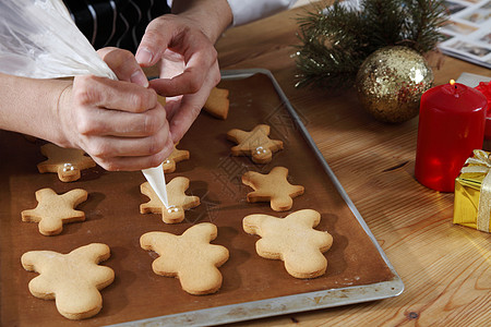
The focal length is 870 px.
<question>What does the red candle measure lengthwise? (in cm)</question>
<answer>approximately 10.1 centimetres</answer>
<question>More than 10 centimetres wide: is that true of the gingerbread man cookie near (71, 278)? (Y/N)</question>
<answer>N</answer>
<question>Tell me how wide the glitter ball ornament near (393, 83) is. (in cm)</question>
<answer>approximately 8.0 centimetres</answer>
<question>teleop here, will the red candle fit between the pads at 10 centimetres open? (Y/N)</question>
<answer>Y</answer>
